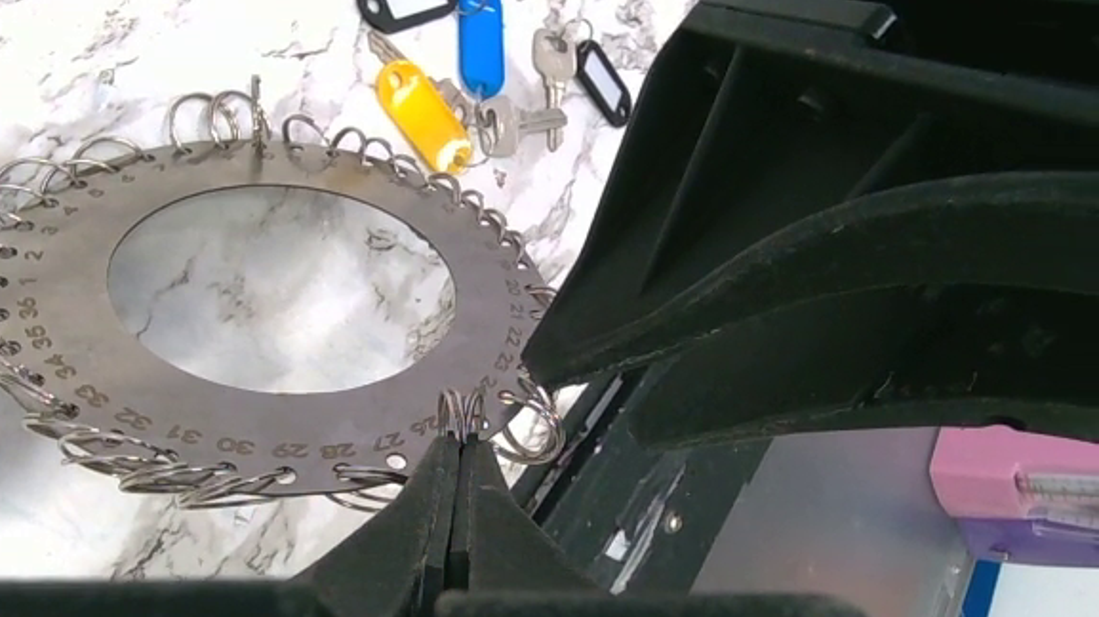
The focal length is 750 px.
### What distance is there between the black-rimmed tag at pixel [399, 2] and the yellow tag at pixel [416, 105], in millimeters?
roughly 38 mm

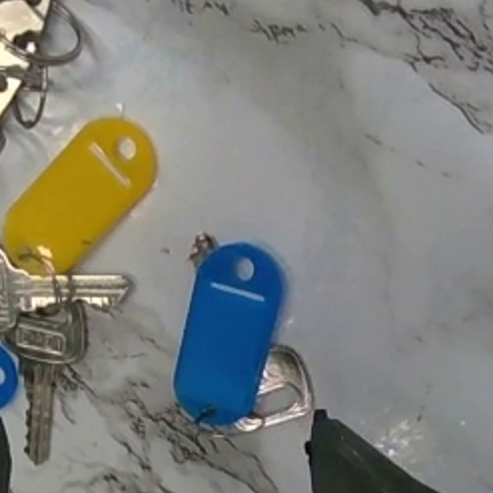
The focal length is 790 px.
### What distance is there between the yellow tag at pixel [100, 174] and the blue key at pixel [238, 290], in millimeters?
roughly 45 mm

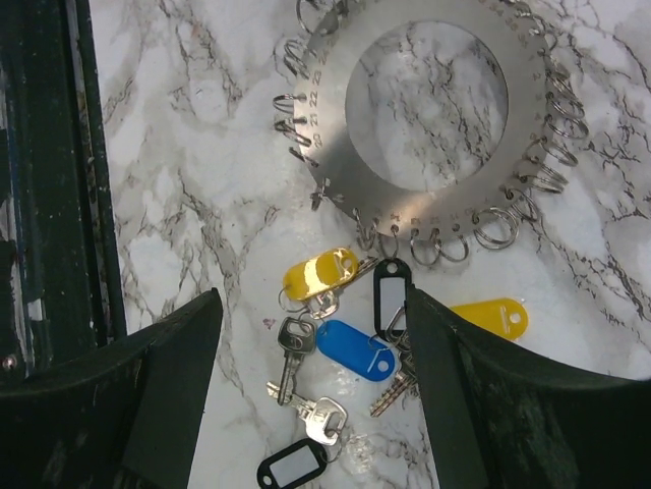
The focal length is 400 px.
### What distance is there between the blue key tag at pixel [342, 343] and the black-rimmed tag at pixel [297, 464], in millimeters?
roughly 76 mm

